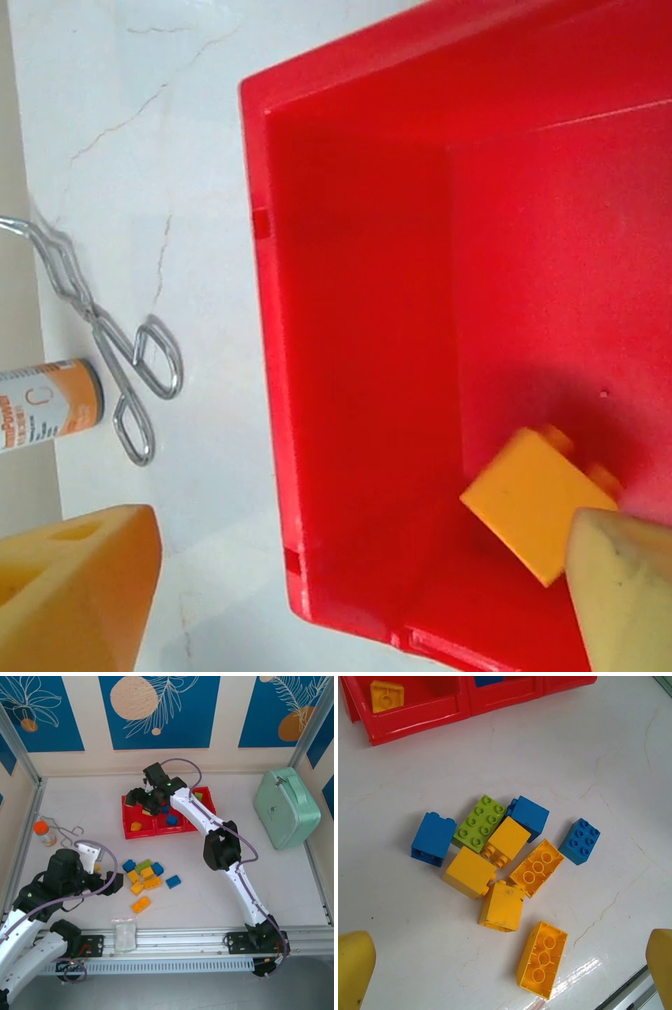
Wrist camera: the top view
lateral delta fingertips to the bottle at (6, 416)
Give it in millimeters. left by 226mm
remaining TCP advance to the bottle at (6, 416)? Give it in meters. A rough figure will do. approx. 0.22m
